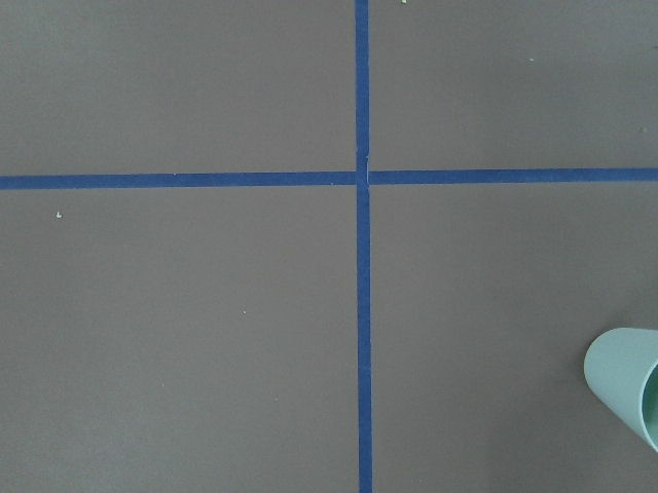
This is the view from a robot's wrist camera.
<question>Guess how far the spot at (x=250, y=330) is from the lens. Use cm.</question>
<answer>35.4</answer>
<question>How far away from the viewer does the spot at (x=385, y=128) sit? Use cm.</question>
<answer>35.0</answer>
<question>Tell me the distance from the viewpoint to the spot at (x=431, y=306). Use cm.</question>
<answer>35.3</answer>
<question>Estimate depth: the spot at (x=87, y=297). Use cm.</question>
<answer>35.2</answer>
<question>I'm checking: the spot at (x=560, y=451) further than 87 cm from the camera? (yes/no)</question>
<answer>No.</answer>
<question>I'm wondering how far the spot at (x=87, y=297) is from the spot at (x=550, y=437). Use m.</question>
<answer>0.359</answer>
